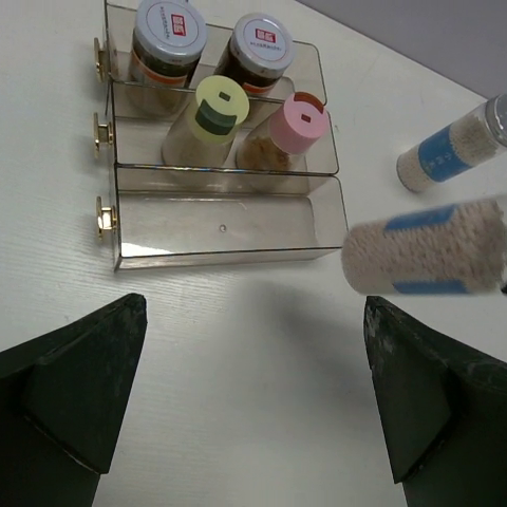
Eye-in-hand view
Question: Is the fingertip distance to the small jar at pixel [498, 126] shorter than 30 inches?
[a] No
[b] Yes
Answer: [b] Yes

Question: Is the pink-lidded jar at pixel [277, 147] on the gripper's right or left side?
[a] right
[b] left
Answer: [a] right

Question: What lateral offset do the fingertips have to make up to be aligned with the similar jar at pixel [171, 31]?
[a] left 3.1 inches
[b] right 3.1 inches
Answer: [a] left 3.1 inches

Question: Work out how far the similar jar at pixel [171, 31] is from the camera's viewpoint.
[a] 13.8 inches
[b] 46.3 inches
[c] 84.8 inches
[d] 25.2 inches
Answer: [a] 13.8 inches

